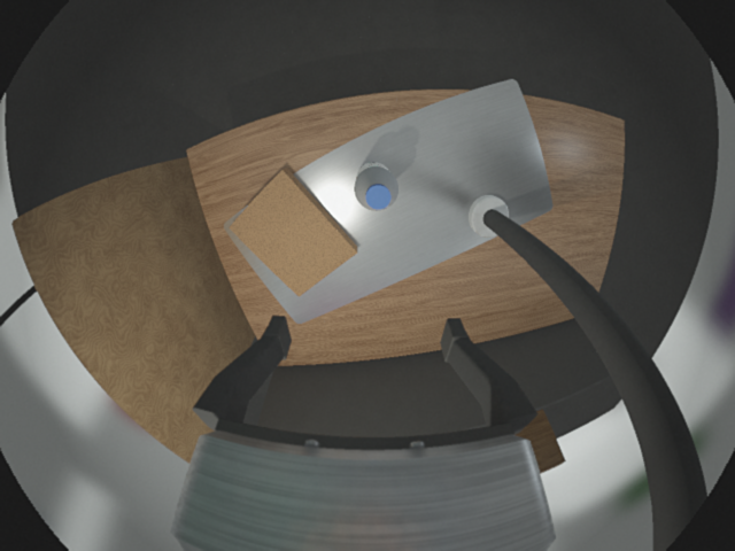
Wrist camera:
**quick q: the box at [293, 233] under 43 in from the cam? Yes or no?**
Yes.

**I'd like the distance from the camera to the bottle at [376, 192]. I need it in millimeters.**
I'd estimate 287 mm.

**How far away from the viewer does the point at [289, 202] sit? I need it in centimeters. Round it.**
The depth is 44 cm.

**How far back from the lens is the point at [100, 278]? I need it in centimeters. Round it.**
About 28 cm.

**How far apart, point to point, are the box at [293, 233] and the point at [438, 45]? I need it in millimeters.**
approx 1029 mm

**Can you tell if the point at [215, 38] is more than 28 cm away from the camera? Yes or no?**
Yes.

